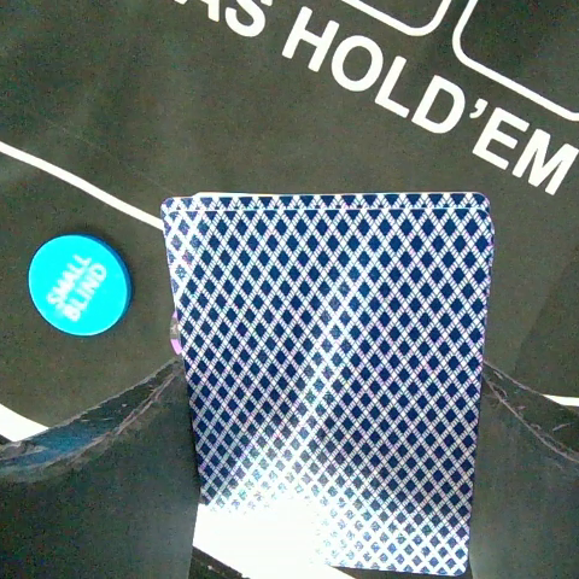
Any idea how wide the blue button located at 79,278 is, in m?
0.051
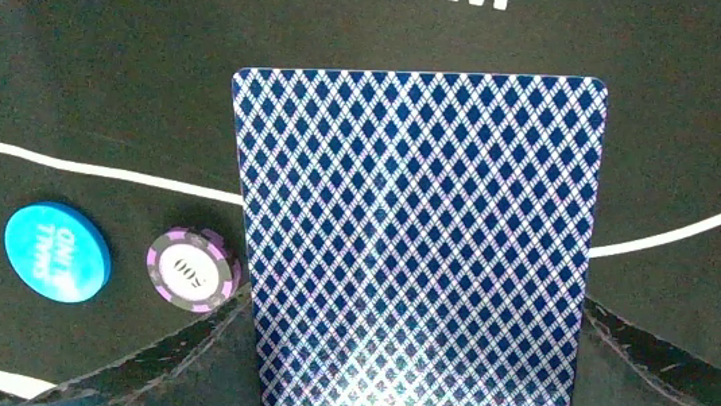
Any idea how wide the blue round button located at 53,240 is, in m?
0.050
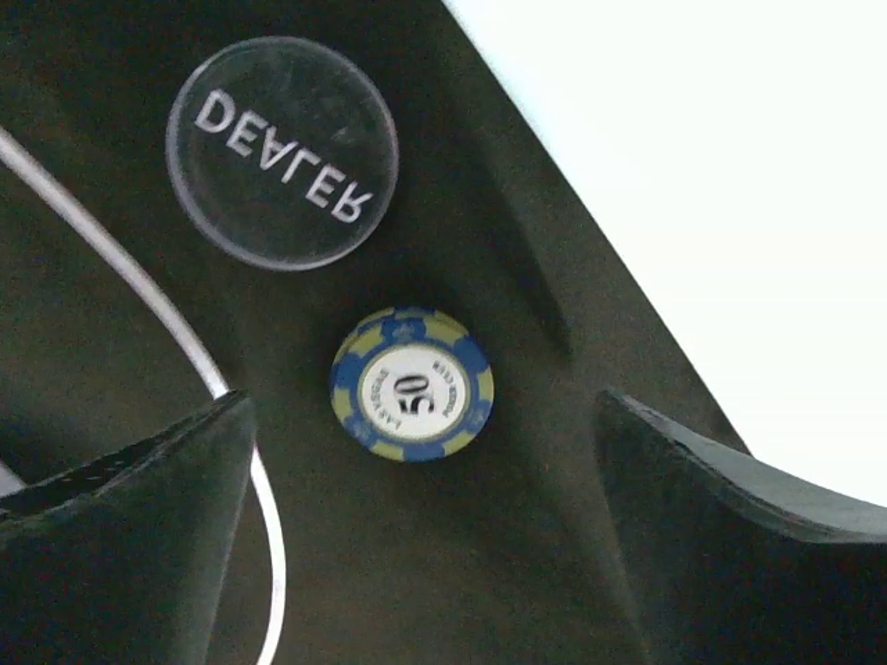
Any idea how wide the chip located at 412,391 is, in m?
0.041
